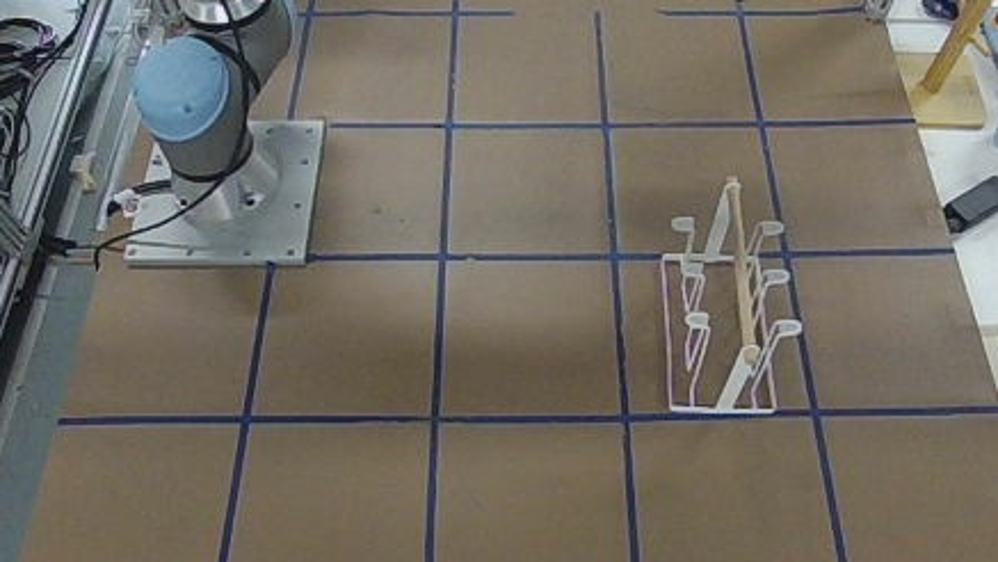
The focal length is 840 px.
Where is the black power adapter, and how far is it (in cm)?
(994, 193), 130.4 cm
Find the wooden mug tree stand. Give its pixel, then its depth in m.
(944, 85), 1.410 m
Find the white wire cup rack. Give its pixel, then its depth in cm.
(722, 334), 111.5 cm
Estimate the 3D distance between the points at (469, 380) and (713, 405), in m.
0.312
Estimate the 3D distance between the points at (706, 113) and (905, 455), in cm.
58.2
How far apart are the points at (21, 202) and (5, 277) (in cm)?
20.4
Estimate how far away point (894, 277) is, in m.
1.157
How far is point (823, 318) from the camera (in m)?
1.128
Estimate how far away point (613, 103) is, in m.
1.317
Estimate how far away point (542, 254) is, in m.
1.185
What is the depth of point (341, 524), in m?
1.000
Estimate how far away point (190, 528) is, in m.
0.997
